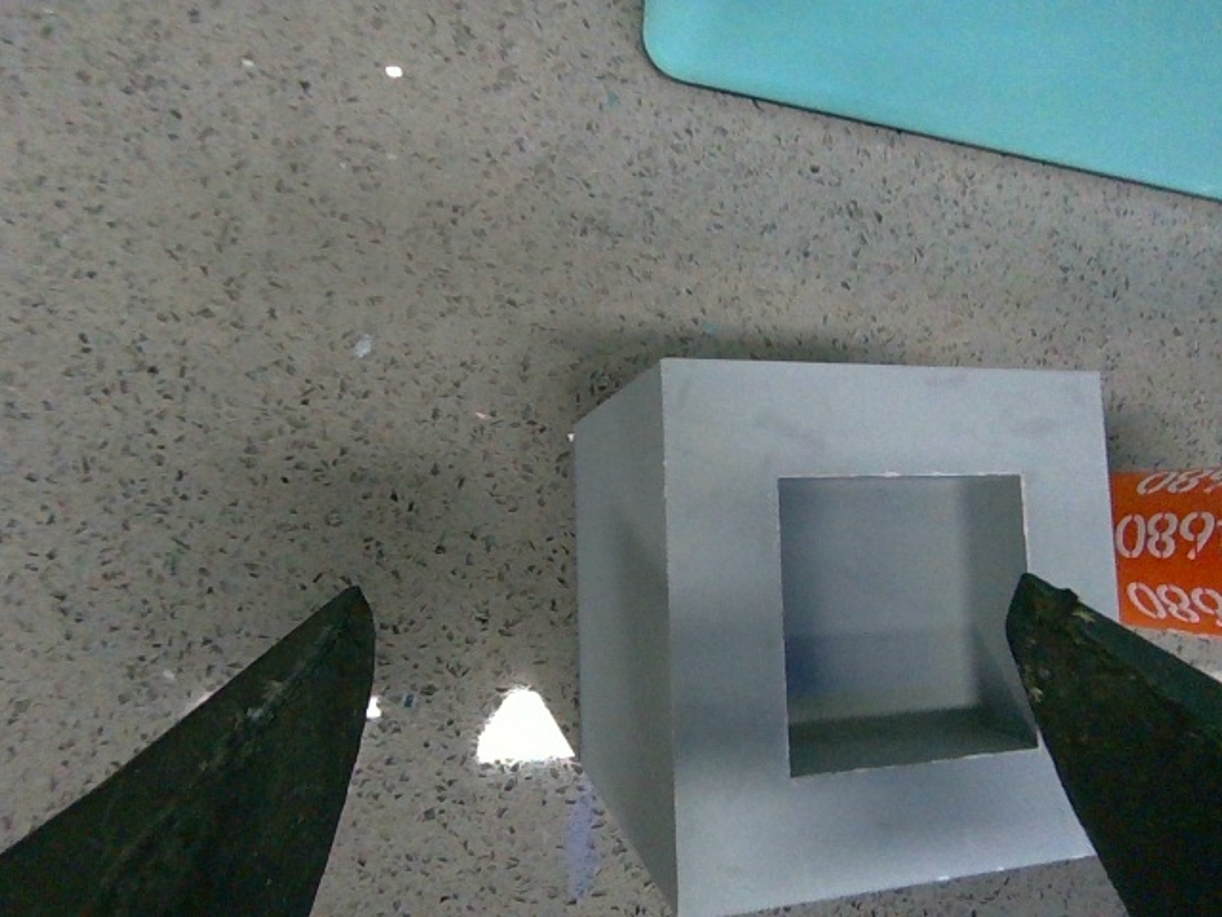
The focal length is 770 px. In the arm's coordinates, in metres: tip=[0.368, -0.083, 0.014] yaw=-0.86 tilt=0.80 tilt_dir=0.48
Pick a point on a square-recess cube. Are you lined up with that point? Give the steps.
Square-recess cube: pixel (808, 535)
Spot straight below the gripper: (636, 617)
Gap right in the picture ≈ 0.035 m
Gap up in the picture ≈ 0.016 m
Picture right, in the arm's axes = (cos(yaw), sin(yaw)) = (cos(-0.86), sin(-0.86)) = (0.652, -0.758)
Picture up, in the arm's axes = (-sin(yaw), cos(yaw)) = (0.758, 0.652)
Move = gap right × picture right + gap up × picture up = 0.035 × (0.652, -0.758) + 0.016 × (0.758, 0.652) = (0.035, -0.016) m
New position = tip + move = (0.368, -0.083) + (0.035, -0.016) = (0.403, -0.099) m
Length of the move = √(0.035² + (-0.016)²) = 0.038 m
Lined up (within 0.02 m)? 0.038 ≥ 0.02, so no
